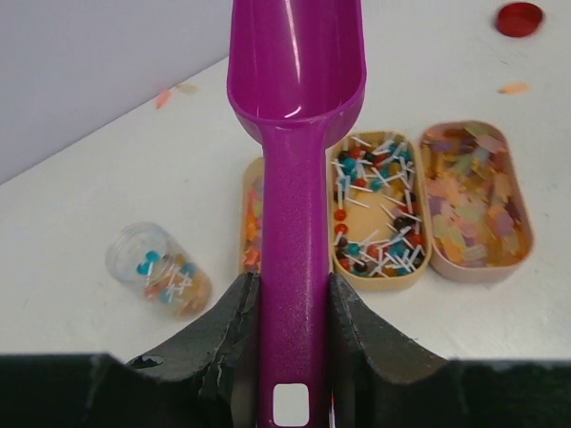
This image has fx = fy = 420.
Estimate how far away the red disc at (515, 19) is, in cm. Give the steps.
Actual span ≈ 6.4 cm
Opposite edges: (496, 19), (542, 19)
Span in pixels = 542 - 496 = 46 px
Distance from the camera = focal length * actual span / span in pixels = 420 * 6.4 / 46 = 58.4 cm
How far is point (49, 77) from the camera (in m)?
0.535
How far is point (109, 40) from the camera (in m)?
0.541
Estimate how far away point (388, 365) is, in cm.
7.1
